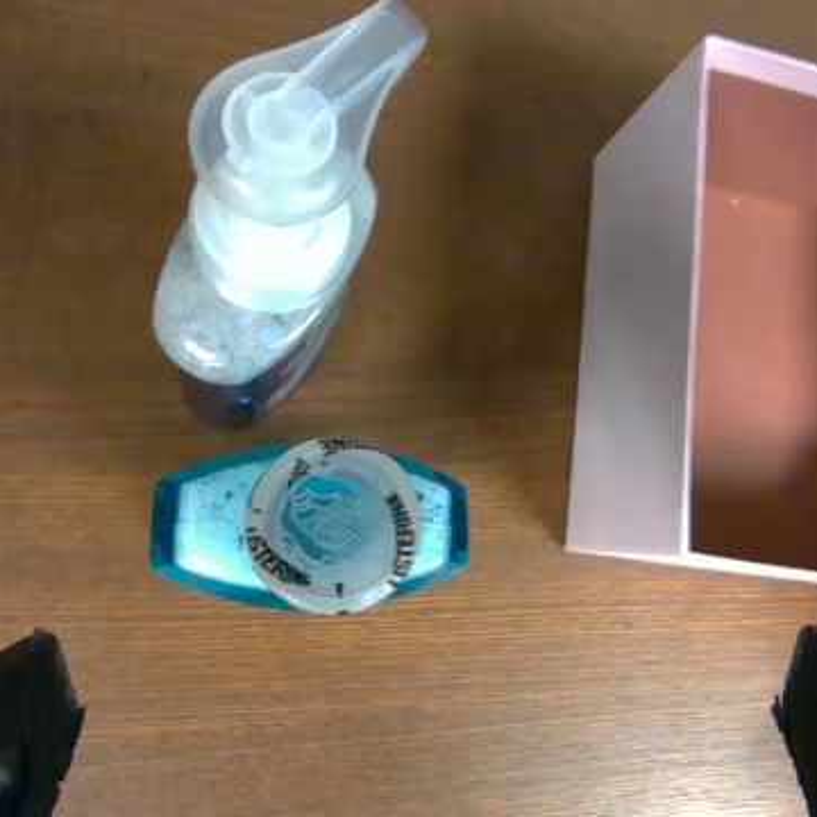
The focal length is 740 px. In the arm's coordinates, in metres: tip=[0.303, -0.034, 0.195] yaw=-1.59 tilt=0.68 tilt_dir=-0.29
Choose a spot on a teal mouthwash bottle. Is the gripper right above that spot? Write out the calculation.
Teal mouthwash bottle: pixel (312, 527)
Spot straight below the gripper: (321, 594)
Offset right in the image ~ -0.014 m
Offset up in the image ~ 0.019 m
Image right, in the arm's axes = (cos(yaw), sin(yaw)) = (cos(-1.59), sin(-1.59)) = (-0.019, -1.000)
Image up, in the arm's axes = (-sin(yaw), cos(yaw)) = (1.000, -0.019)
Move = offset right * image right + offset up * image up = -0.014 * (-0.019, -1.000) + 0.019 * (1.000, -0.019) = (0.019, 0.014) m
Goal = tip + move = (0.303, -0.034) + (0.019, 0.014) = (0.322, -0.020) m
Distance to move = sqrt(0.019**2 + 0.014**2) = 0.024 m
Lined up (within 0.02 m)? 0.024 >= 0.02, so no
